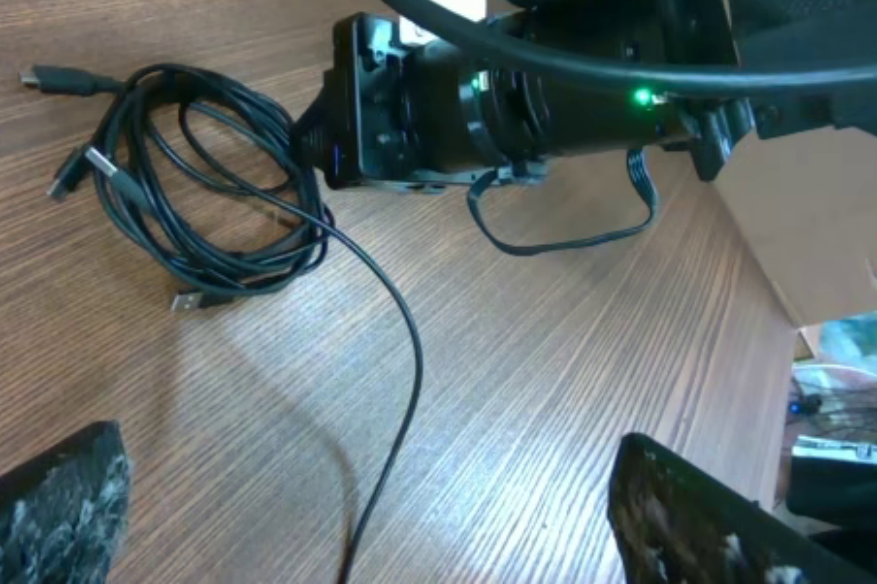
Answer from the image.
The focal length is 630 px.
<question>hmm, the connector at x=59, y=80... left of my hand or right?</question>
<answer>left</answer>
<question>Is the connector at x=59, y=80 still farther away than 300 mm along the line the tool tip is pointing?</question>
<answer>nope</answer>
